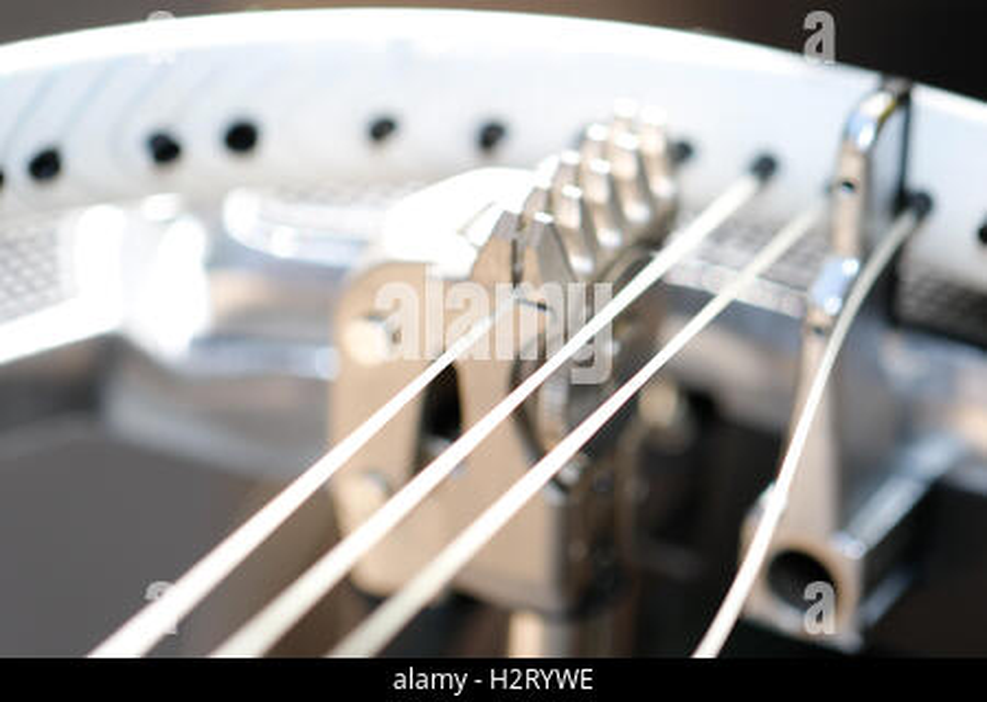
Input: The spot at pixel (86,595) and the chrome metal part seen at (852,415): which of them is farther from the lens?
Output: the spot at pixel (86,595)
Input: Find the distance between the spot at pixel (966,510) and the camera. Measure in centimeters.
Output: approx. 34.1 centimeters
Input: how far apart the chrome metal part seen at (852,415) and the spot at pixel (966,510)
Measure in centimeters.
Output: approx. 3.8 centimeters
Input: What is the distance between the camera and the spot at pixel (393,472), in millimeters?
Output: approx. 303 millimeters
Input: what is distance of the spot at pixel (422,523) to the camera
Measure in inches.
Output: approx. 12.0 inches
